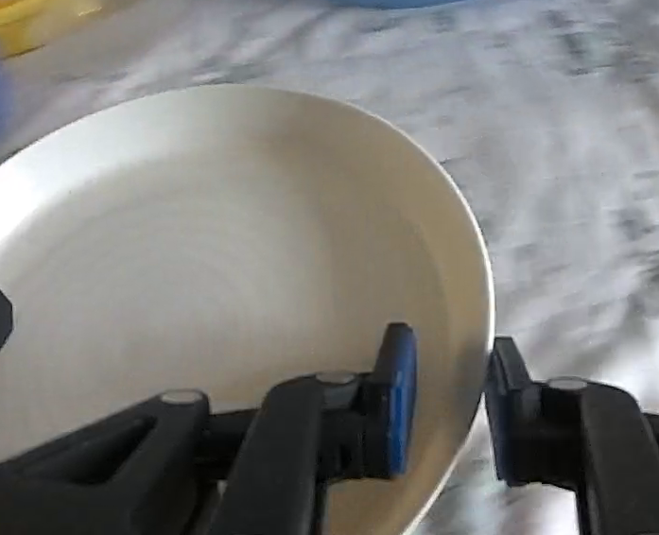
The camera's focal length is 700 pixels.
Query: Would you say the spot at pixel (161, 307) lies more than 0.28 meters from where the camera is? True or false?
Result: false
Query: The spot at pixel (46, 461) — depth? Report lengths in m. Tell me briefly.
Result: About 0.080 meters.
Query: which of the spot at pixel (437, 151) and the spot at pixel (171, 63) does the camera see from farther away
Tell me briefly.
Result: That would be the spot at pixel (171, 63).
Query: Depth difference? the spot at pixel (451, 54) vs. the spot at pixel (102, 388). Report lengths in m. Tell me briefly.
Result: Depth difference is 0.152 meters.
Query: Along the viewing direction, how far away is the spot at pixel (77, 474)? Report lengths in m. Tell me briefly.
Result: It's roughly 0.081 meters from the lens.
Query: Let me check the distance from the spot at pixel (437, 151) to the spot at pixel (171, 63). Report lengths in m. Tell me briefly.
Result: Around 0.175 meters.
